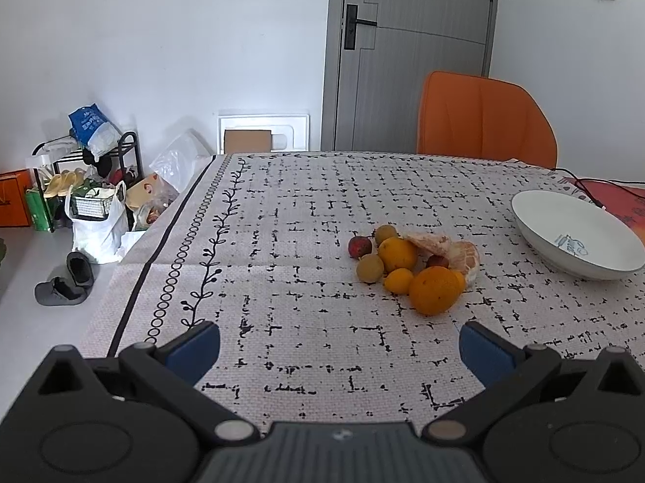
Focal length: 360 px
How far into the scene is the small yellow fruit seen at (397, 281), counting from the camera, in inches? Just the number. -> 12.6
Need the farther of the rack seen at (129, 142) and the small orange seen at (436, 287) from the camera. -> rack
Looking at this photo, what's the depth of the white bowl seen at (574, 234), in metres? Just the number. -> 0.439
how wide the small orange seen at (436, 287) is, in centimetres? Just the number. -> 4.4
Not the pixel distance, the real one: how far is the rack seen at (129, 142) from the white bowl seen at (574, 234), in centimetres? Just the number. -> 194.6
